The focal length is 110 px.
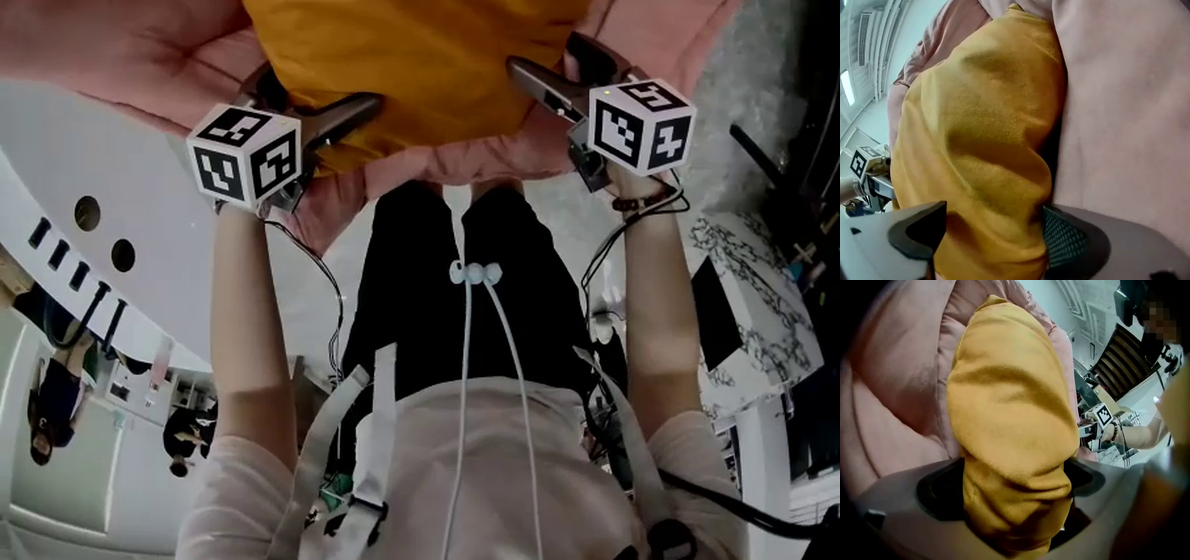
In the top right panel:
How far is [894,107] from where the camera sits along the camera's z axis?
240 millimetres

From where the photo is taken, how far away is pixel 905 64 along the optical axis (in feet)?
0.75

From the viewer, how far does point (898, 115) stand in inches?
9.35

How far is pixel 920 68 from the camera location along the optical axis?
224 millimetres
